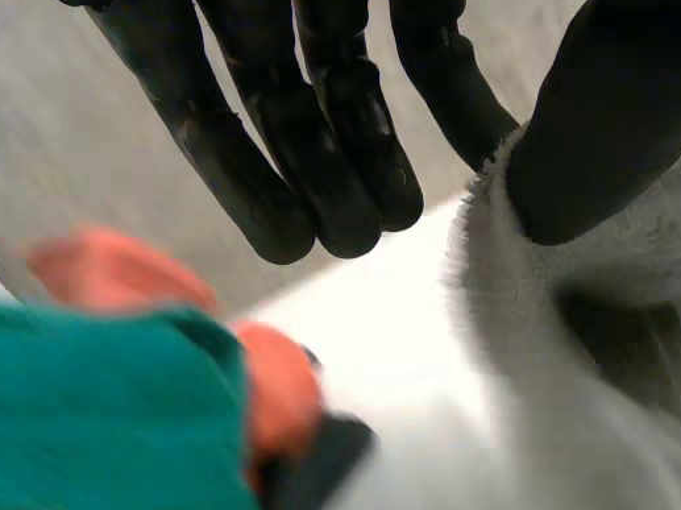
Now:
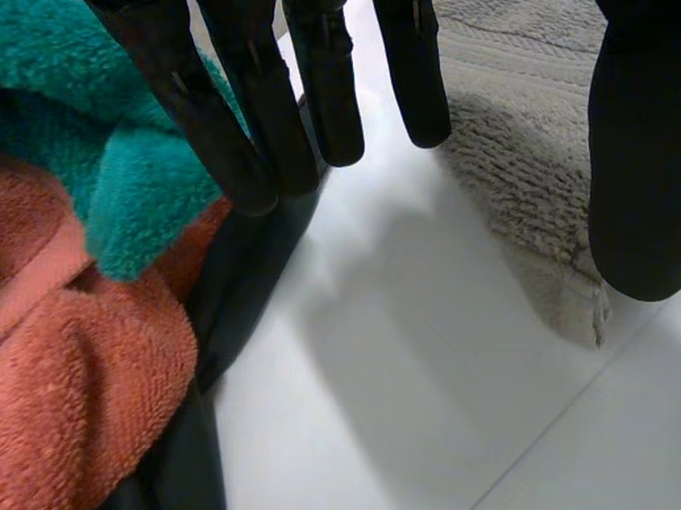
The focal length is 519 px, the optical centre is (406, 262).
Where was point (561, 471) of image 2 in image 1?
out of view
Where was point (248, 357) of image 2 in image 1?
out of view
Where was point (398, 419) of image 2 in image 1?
out of view
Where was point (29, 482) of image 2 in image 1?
out of view
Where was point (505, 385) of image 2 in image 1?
out of view
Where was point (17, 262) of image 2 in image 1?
out of view
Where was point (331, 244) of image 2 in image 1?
out of view
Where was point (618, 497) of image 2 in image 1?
out of view
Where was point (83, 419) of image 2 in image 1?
out of view
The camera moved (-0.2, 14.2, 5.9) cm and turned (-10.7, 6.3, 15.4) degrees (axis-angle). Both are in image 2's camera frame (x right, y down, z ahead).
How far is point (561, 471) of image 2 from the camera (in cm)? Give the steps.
Match in image 1: out of view, so can't triangulate
Depth ≈ 11.5 cm
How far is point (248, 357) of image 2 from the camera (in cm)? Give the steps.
Match in image 1: out of view, so can't triangulate
Depth ≈ 19.9 cm
